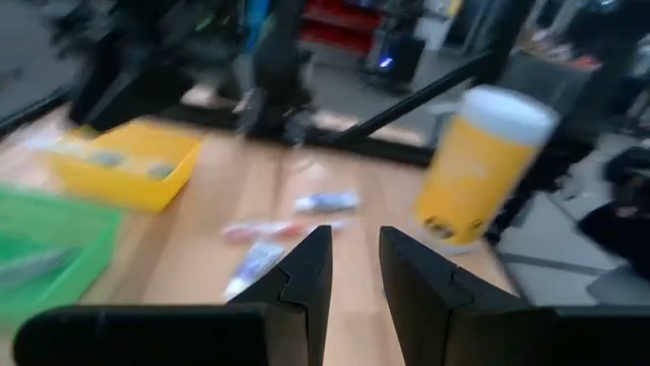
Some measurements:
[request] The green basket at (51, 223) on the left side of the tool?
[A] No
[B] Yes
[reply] B
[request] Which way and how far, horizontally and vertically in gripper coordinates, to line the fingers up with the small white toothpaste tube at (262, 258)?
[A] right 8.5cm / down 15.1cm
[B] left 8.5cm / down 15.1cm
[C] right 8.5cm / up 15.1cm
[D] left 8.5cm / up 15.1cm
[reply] B
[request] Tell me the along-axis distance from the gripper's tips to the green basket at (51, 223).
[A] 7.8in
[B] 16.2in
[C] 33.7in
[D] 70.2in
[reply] A
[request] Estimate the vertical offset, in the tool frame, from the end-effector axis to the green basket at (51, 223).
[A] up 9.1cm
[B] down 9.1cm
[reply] B
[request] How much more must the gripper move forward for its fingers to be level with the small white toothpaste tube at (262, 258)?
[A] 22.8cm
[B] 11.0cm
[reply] A
